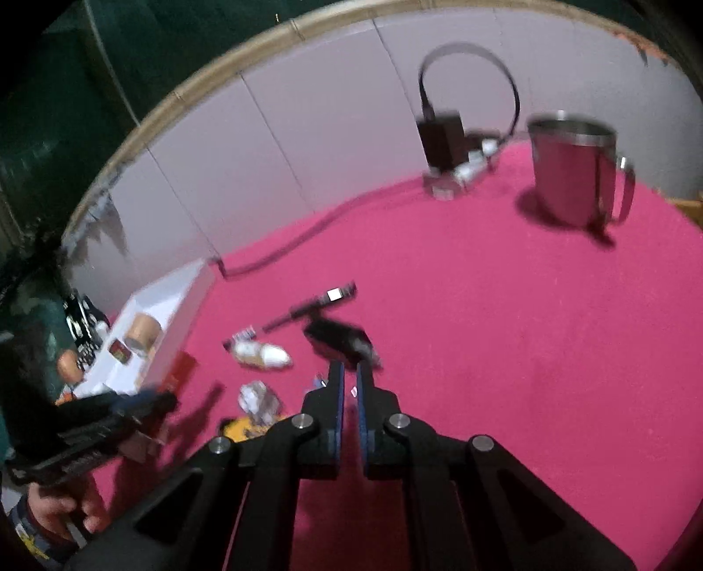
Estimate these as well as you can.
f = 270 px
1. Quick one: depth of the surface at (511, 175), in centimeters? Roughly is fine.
Close to 27 cm.
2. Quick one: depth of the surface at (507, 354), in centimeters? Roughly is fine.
It's about 14 cm away.
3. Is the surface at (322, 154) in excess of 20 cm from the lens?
yep
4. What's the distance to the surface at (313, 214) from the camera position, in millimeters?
Close to 408 mm.
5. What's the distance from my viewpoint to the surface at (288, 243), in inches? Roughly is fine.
15 in from the camera.
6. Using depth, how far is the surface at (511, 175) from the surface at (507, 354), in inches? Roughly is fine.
That's roughly 10 in.
